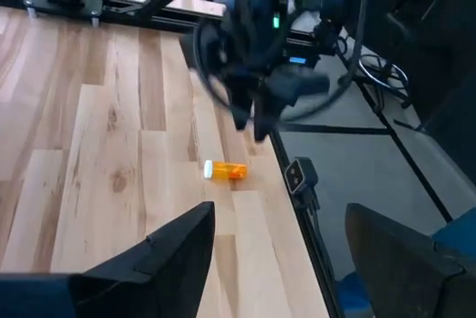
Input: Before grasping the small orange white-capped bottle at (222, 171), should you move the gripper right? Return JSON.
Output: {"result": false}
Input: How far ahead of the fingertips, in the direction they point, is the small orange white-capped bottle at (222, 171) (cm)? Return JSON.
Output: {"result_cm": 32.0}
